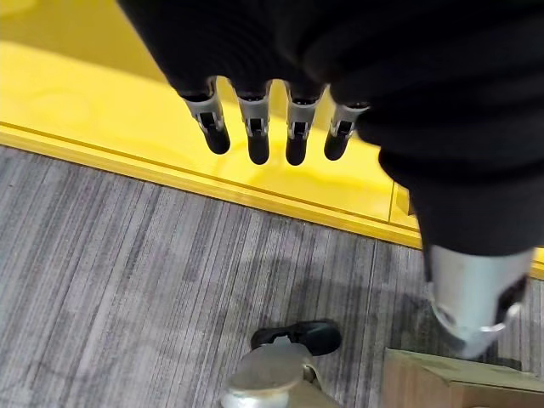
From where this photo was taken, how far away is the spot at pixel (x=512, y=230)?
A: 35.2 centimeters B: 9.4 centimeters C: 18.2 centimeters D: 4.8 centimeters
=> B
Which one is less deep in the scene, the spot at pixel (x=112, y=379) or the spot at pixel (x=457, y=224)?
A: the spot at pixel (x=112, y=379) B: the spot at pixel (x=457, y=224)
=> B
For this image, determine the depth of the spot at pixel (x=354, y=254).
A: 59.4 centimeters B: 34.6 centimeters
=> A
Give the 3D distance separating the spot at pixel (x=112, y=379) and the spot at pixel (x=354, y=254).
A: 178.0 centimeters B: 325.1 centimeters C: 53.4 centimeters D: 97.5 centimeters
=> C
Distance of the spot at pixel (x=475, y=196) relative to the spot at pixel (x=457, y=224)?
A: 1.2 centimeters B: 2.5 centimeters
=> A
